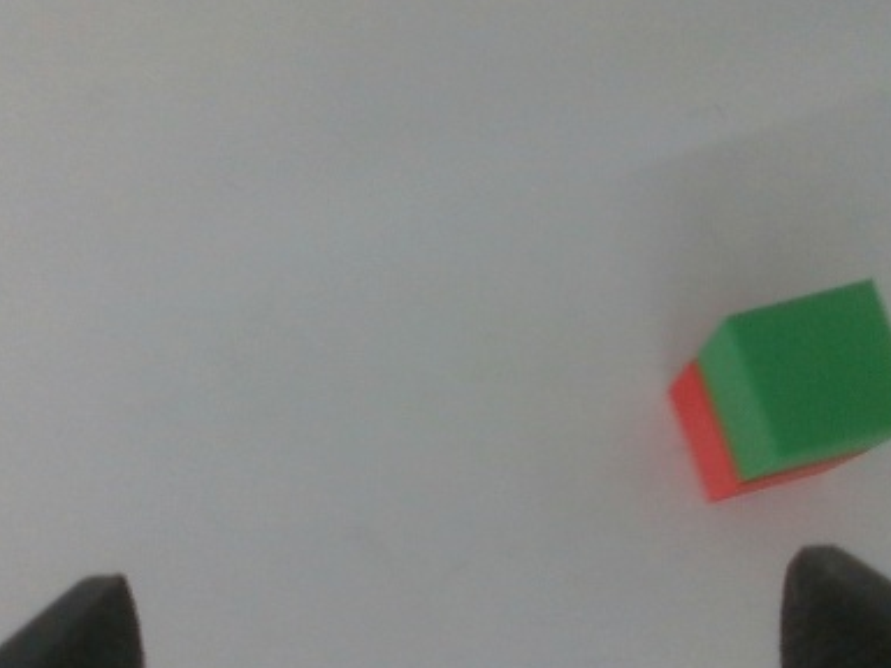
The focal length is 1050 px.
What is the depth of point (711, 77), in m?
0.458
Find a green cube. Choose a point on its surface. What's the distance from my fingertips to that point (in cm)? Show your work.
Where the fingertips would meet: at (483, 631), depth ≈ 11.9 cm
Green cube: at (820, 374), depth ≈ 31.3 cm
Ahead = object depth − fingertip depth = 31.3 − 11.9 = 19.4 cm
Right of the fingertips ≈ 10.6 cm
Down from the fingertips ≈ -3.0 cm
Distance = √(ahead² + right² + down²) = √(19.4² + 10.6² + (-3.0)²) = 22.3 cm
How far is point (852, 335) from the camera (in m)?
0.313
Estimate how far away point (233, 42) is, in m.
0.469
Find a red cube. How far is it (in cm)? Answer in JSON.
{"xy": [697, 430], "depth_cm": 39.6}
